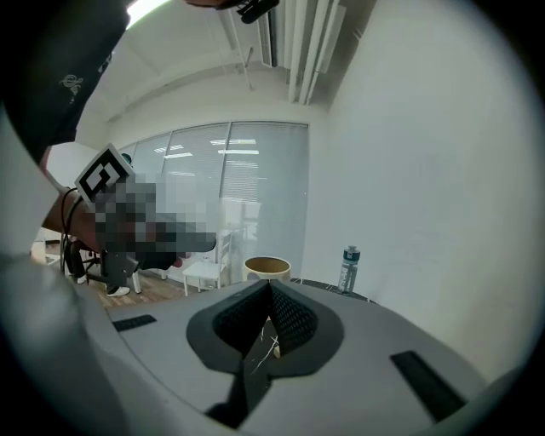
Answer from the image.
(1) Where along the depth axis is the surface at x=281, y=112, counting from the camera?
Solution: 1.49 meters
(2) distance the surface at x=178, y=278 and the container seen at x=267, y=267
Solution: 1.86 meters
(3) What's the distance to the container seen at x=267, y=267 from the camera position?
Solution: 0.55 meters
